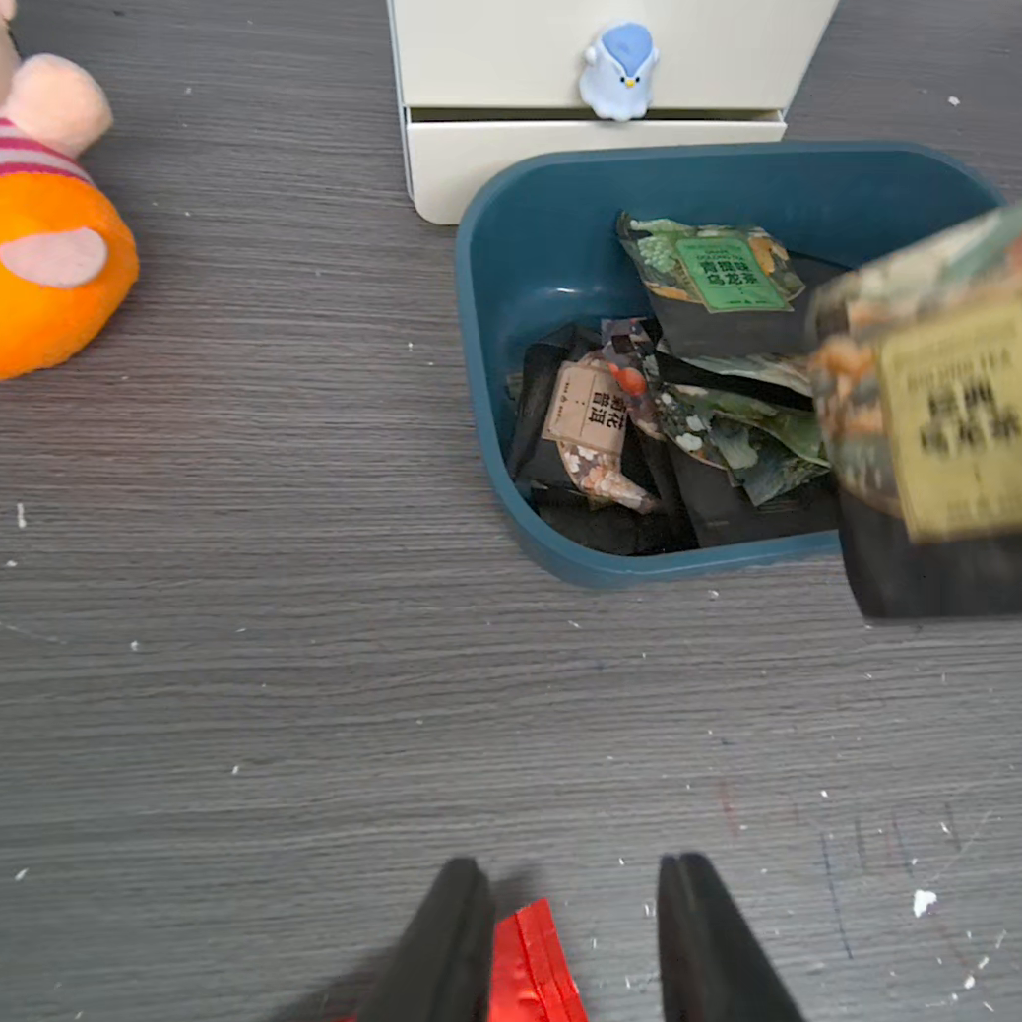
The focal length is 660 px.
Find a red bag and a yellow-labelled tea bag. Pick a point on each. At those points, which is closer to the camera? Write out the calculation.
Red bag: at (533, 1016), depth ≈ 20.2 cm
Yellow-labelled tea bag: at (984, 405), depth ≈ 15.0 cm
Depths: 15.0 < 20.2
Closer: yellow-labelled tea bag
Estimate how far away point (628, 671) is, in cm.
26.4
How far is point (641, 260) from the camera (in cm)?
26.9
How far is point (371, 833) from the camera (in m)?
0.232
